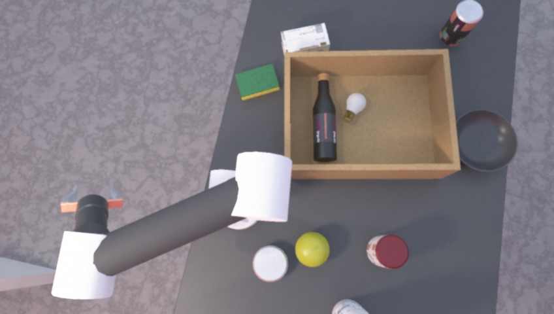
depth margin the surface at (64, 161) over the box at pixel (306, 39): 38 inches
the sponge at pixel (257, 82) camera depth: 41 inches
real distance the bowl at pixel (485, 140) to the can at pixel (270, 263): 25 inches
